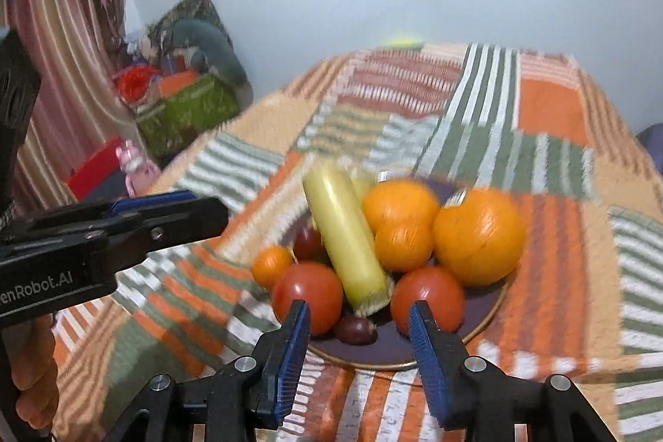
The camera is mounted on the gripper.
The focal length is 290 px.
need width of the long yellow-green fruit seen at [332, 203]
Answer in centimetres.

3.4 cm

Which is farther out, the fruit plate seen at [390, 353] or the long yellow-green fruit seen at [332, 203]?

the long yellow-green fruit

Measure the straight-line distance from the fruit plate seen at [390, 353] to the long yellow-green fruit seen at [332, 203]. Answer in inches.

4.3 in

